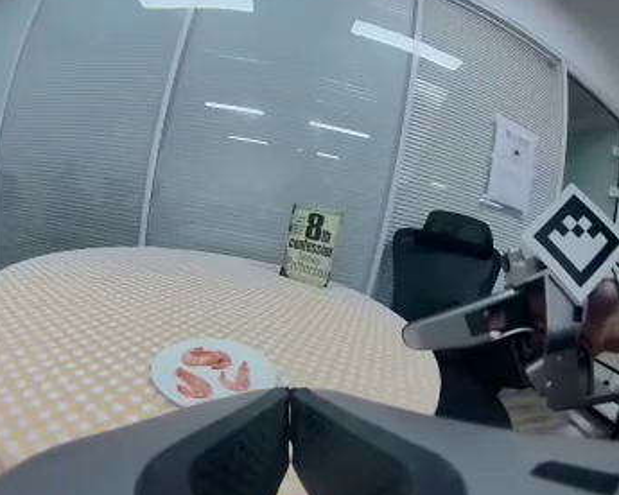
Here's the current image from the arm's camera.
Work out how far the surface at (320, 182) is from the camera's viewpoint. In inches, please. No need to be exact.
47 inches

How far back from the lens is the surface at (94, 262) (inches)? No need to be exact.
23 inches

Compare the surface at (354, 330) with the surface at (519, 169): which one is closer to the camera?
The surface at (354, 330)

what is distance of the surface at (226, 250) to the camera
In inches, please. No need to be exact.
47 inches

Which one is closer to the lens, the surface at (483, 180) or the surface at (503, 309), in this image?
The surface at (503, 309)

